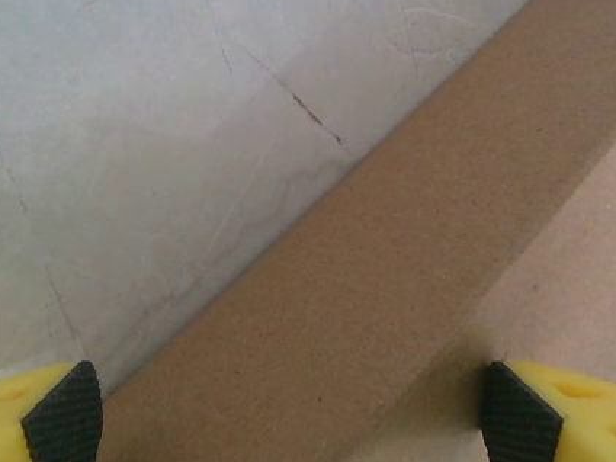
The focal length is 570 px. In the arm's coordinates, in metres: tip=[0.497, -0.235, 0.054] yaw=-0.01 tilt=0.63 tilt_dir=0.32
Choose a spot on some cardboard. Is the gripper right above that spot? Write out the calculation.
Cardboard: pixel (228, 429)
Spot straight below the gripper: (288, 392)
Error right in the image ≈ -0.011 m
Error up in the image ≈ -0.001 m
Image right, in the arm's axes = (cos(yaw), sin(yaw)) = (cos(-0.01), sin(-0.01)) = (1.000, -0.010)
Image up, in the arm's axes = (-sin(yaw), cos(yaw)) = (0.010, 1.000)
Move = error right · image right + error up · image up = -0.011 · (1.000, -0.010) + (-0.001) · (0.010, 1.000) = (-0.011, -0.001) m
New position = tip + move = (0.497, -0.235) + (-0.011, -0.001) = (0.486, -0.236) m
Length of the move = √((-0.011)² + (-0.001)²) = 0.011 m
Lined up (within 0.02 m)? 0.011 < 0.02, so yes
